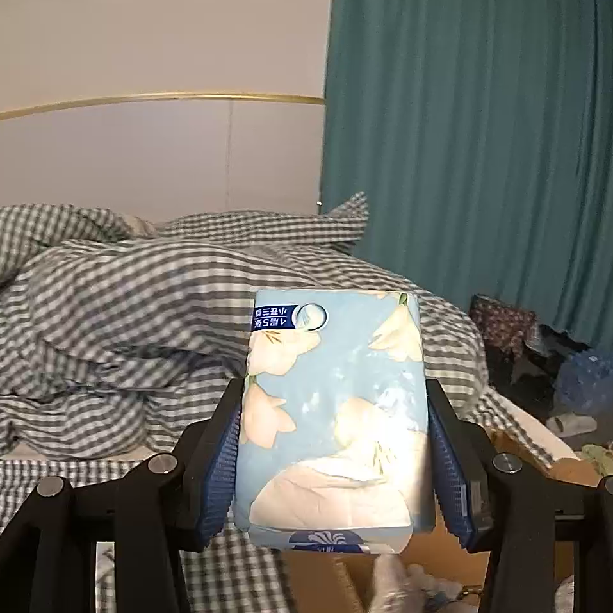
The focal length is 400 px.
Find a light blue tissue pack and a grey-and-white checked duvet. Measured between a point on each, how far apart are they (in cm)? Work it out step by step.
Light blue tissue pack: at (332, 443), depth: about 9.6 cm
Grey-and-white checked duvet: at (82, 334), depth: about 46.5 cm
Gap across the image: about 34.5 cm
Depth gap = 46.5 - 9.6 = 36.9 cm
Straight-line distance = sqrt(gap across the image^2 + depth gap^2) = sqrt(34.5^2 + 36.9^2) = 50.5 cm
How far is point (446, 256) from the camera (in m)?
1.877
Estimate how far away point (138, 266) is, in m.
0.451
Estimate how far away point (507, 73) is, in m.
1.561
